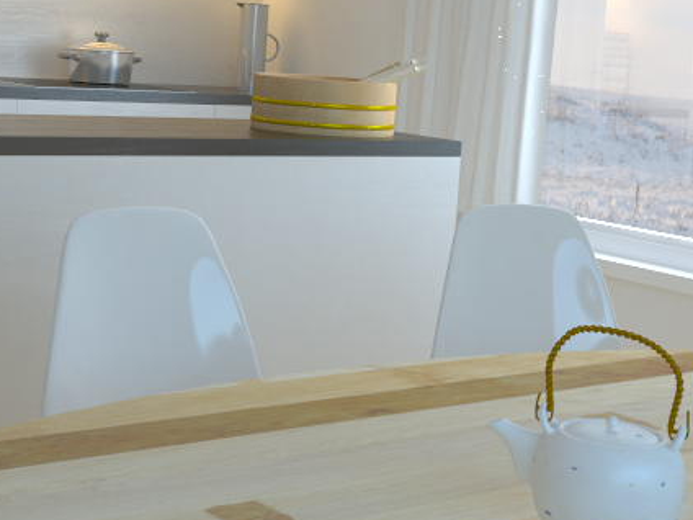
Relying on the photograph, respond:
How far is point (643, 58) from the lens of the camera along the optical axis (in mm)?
4658

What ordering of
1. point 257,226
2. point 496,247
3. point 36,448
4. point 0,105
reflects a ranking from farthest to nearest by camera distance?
1. point 0,105
2. point 257,226
3. point 496,247
4. point 36,448

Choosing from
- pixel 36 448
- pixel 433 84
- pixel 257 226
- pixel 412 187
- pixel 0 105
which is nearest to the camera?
pixel 36 448

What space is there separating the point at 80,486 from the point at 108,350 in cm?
82

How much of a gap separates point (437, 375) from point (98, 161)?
1.24 metres

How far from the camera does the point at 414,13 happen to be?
5.28 meters

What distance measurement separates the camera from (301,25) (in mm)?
5922

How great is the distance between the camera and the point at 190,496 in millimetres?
1487

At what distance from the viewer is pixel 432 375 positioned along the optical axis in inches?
82.3

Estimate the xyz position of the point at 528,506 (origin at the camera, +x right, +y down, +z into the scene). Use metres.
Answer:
(0.19, 0.26, 1.54)

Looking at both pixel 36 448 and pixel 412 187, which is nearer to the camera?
pixel 36 448

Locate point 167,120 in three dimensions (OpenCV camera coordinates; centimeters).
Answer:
(-47, -36, 374)

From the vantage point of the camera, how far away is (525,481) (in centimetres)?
146

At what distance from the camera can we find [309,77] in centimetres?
392

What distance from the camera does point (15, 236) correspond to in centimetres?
298

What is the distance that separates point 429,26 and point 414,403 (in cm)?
340

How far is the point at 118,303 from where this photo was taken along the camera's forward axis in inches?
91.5

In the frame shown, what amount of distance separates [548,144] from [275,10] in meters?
1.59

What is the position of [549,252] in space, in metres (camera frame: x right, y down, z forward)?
(0.39, -0.02, 2.81)

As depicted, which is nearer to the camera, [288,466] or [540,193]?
[288,466]

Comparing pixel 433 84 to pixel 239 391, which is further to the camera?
pixel 433 84

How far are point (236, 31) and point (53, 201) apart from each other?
317 cm

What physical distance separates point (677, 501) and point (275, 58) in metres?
4.84
